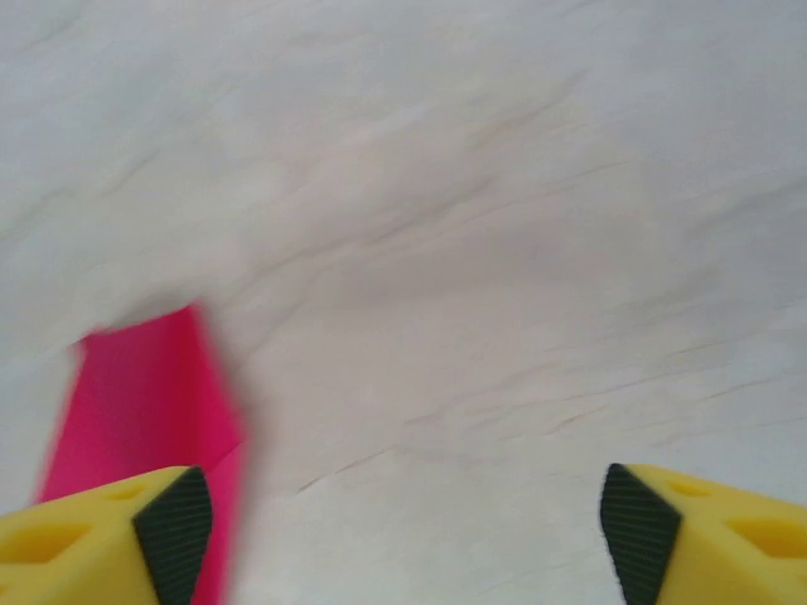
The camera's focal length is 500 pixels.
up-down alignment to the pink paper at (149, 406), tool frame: 9.8 centimeters down.
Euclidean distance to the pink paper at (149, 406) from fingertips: 22.8 centimeters.
